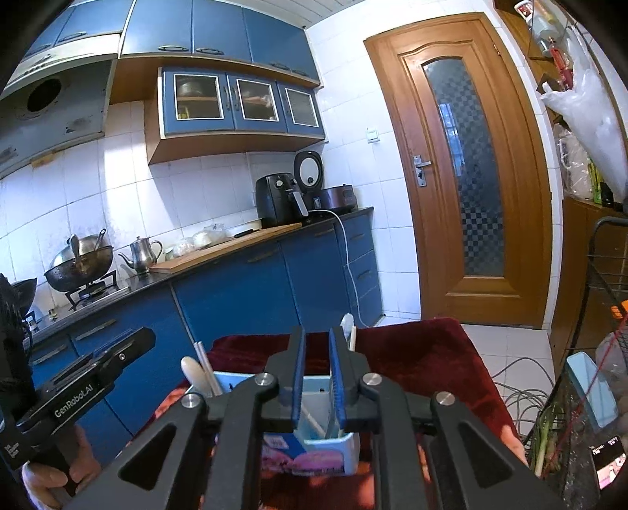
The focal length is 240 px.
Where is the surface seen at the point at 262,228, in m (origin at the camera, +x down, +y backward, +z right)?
(-0.140, -1.259, -0.274)

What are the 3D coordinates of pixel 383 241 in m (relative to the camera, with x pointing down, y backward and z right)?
(-0.091, -1.524, 0.453)

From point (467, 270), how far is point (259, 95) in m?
1.554

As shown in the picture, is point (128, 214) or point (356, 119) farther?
point (356, 119)

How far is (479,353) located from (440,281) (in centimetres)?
50.6

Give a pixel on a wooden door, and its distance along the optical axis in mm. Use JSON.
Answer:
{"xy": [468, 176], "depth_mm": 1059}

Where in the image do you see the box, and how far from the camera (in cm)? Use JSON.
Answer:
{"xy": [326, 444], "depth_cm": 17.4}

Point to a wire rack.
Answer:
(591,266)

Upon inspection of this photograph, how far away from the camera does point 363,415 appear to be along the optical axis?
0.204 feet

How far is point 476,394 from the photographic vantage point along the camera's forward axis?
0.234 metres

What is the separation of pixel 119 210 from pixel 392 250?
158.0 cm

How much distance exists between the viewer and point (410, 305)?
1527mm

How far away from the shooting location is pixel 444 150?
1091 millimetres

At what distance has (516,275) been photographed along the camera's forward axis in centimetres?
100.0

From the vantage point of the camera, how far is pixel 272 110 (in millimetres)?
1188

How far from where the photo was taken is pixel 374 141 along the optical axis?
1350 millimetres

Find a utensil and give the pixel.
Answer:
[348,329]

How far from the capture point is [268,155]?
1533 mm

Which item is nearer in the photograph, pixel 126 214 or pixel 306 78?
pixel 126 214

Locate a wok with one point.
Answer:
(78,267)

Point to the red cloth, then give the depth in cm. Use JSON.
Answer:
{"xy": [432, 361], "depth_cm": 33.6}

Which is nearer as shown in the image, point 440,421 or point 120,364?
point 440,421

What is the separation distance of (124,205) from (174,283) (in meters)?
0.634
